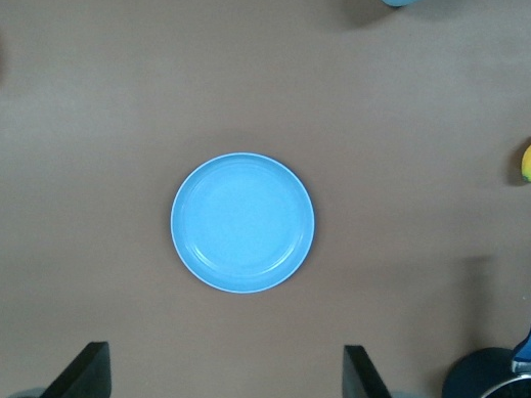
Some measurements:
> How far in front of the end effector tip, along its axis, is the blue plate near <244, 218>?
398 millimetres
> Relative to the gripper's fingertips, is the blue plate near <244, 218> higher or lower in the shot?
higher
